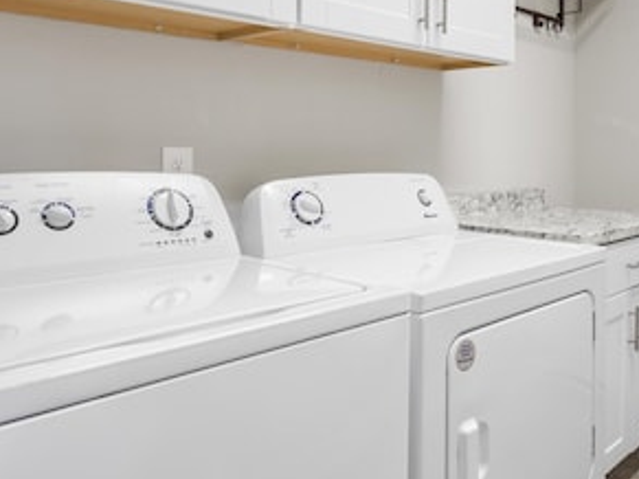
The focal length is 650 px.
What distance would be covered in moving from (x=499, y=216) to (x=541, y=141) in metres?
0.69

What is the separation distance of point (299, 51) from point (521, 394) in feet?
3.74

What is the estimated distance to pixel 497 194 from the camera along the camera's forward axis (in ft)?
8.26

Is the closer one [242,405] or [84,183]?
[242,405]

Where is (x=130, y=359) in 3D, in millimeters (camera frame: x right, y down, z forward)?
(-215, 138, 869)

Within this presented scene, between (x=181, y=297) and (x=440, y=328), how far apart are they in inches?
17.4

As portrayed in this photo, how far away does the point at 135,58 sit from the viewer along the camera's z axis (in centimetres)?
163

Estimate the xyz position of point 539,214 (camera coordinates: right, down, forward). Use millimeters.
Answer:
(850, -94, 2398)

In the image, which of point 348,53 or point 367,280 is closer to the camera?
point 367,280

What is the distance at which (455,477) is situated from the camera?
4.09 ft

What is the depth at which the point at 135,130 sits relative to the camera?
5.40 ft

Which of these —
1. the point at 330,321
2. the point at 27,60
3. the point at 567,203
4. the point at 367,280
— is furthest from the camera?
the point at 567,203

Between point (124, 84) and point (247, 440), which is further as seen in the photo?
point (124, 84)

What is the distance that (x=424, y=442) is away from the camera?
1.19m

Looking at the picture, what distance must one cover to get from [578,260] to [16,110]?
128cm

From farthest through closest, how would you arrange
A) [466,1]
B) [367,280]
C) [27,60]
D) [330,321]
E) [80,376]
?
[466,1] > [27,60] > [367,280] > [330,321] > [80,376]

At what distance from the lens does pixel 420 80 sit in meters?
2.24

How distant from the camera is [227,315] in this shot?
1010 millimetres

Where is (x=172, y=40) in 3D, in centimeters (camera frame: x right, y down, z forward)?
(-35, -50, 168)

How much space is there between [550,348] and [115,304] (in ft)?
2.91

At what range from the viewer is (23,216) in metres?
1.27

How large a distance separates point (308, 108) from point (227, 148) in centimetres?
30

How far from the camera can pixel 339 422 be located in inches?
42.1
